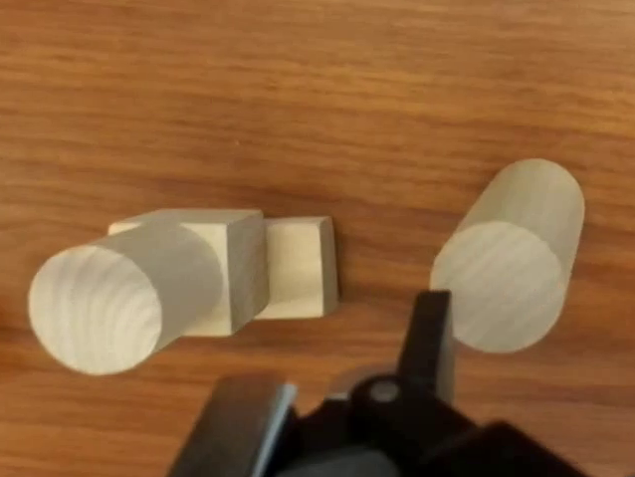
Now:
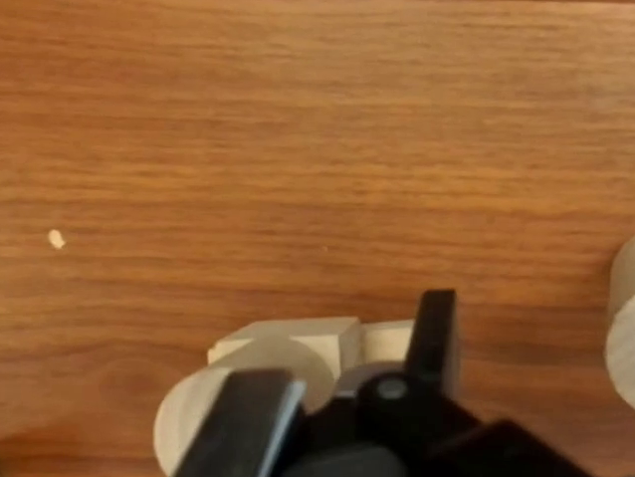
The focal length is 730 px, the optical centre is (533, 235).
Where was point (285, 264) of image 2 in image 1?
[198, 155]
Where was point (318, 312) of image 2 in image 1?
[229, 203]
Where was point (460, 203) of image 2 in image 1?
[369, 105]
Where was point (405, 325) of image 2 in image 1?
[309, 223]
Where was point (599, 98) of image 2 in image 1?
[510, 5]
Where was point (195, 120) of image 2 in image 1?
[109, 6]
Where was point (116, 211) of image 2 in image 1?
[35, 93]
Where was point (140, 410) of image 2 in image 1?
hidden
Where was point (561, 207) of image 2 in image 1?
[469, 115]
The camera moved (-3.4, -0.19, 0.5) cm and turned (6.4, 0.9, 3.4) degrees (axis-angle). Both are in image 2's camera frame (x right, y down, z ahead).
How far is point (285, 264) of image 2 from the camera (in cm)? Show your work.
In image 1: (198, 155)
Lens distortion: small
Without the rotation = (198, 155) rotated by (-6.4, -0.9, -3.4) degrees = (184, 257)
Parallax in x = 184 − 285 = -101 px
Pixels from centre = 184 − 533 = -349 px
Depth = (focal length × move right − pixels from centre × move ahead) / parallax = (730 × (-3.4) − (-349) × 0.5) / (-101) = (-2482 − (-174.5)) / (-101) = -2307.5 / (-101) = 22.8 cm
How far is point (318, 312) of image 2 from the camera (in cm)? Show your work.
In image 1: (229, 203)
Lens distortion: small
Without the rotation = (229, 203) rotated by (-6.4, -0.9, -3.4) degrees = (216, 303)
Parallax in x = 216 − 318 = -102 px
Pixels from centre = 216 − 533 = -317 px
Depth = (focal length × move right − pixels from centre × move ahead) / parallax = (730 × (-3.4) − (-317) × 0.5) / (-102) = (-2482 − (-158.5)) / (-102) = -2323.5 / (-102) = 22.8 cm
